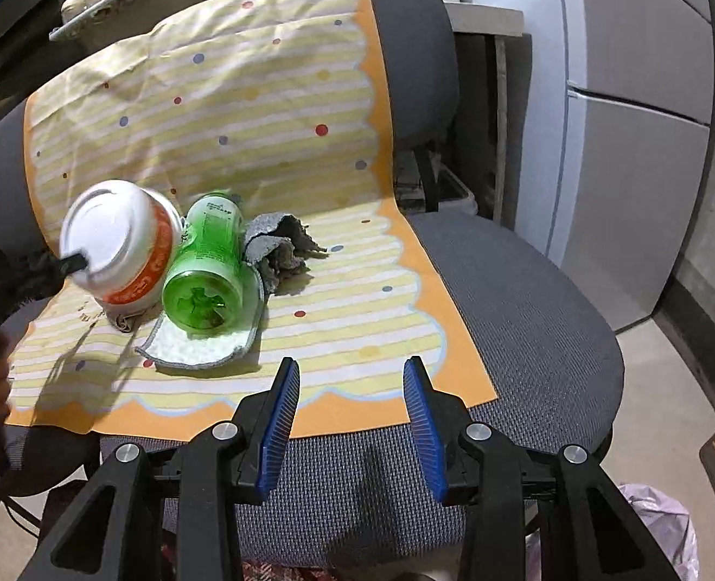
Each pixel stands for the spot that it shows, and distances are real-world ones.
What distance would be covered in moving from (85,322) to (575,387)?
499 millimetres

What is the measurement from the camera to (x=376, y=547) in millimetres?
143

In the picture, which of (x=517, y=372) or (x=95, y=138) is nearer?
(x=517, y=372)

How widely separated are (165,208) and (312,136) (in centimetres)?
19.6

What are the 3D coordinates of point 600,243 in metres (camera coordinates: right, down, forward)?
(0.469, -0.087, 0.517)

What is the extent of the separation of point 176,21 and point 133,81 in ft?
0.329

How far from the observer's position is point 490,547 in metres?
0.043

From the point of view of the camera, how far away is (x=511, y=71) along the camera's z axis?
49.8cm

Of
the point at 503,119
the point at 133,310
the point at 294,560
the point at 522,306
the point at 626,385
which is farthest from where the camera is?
the point at 626,385

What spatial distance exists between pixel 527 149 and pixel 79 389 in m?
0.769

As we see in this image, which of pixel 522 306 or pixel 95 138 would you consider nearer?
pixel 522 306

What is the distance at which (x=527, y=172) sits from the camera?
0.579 meters

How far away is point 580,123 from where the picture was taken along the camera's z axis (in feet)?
1.243

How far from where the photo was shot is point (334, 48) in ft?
1.090

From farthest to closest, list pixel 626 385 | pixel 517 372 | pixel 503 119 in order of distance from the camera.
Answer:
pixel 626 385 → pixel 503 119 → pixel 517 372

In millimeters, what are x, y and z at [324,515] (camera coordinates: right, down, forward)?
(-18, 124, 155)

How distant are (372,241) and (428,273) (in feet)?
0.313

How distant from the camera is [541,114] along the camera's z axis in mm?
471

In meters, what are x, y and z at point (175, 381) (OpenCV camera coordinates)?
(-0.143, 0.073, 0.229)

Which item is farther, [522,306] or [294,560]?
[522,306]

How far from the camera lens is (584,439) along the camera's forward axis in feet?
0.523

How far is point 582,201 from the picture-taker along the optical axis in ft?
1.491

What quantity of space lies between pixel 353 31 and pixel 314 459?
44.7 centimetres
